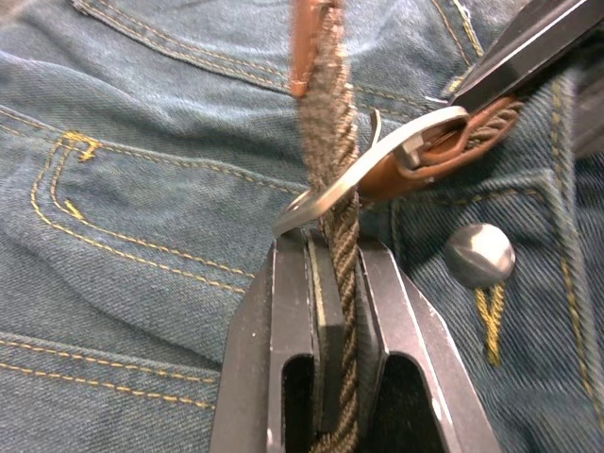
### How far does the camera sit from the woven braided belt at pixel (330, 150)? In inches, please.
3.0

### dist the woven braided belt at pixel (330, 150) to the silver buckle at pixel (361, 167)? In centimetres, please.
0.9

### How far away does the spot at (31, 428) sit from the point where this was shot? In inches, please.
3.6

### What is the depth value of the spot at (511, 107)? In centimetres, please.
8.7

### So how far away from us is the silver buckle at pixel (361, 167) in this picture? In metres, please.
0.071

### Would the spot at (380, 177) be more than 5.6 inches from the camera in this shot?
no

